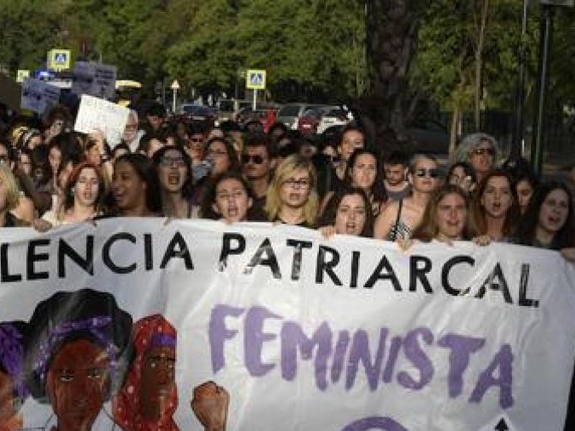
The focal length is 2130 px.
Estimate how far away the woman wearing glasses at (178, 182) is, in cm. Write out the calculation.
Endpoints: (169, 145), (180, 218)
Actual size ≈ 39.6 cm
Size in pixels = √((180 - 169)² + (218 - 145)²) = 74 px
Distance = focal length × actual size / size in pixels = 2130 × 39.6 / 74 = 1139.8 cm
